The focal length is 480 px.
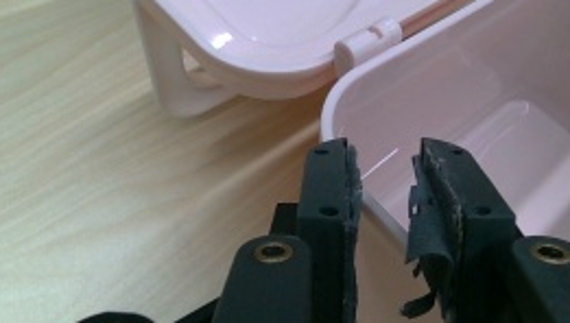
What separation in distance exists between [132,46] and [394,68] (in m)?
0.201

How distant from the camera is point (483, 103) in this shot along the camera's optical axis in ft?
0.832

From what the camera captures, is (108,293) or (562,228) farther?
(562,228)

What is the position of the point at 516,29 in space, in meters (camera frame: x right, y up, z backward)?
(0.100, 0.058, -0.194)

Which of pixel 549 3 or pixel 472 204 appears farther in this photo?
pixel 549 3

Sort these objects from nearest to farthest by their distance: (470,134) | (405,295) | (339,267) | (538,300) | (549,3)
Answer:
(538,300) < (339,267) < (405,295) < (549,3) < (470,134)

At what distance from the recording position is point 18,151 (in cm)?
25.0

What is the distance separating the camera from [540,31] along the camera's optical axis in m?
0.219

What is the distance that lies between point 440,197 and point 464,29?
9.1cm

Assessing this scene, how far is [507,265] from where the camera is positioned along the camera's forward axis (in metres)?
0.068

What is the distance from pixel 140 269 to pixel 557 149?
246 mm

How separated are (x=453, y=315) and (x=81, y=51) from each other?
27.1cm

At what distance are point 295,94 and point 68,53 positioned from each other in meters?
0.194

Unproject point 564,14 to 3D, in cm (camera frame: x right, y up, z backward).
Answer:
(14.0, 7.4, -22.1)

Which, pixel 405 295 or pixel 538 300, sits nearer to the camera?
pixel 538 300

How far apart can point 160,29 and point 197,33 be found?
4.6 cm

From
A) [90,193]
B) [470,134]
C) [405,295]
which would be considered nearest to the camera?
[405,295]

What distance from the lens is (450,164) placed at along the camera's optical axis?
0.092 m

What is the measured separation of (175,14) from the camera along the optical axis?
0.151 m

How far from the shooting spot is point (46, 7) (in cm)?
30.5

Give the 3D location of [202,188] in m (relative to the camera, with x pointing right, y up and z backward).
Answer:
(-0.041, -0.014, -0.247)

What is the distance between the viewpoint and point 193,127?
0.266m

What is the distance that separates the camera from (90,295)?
21.6 centimetres
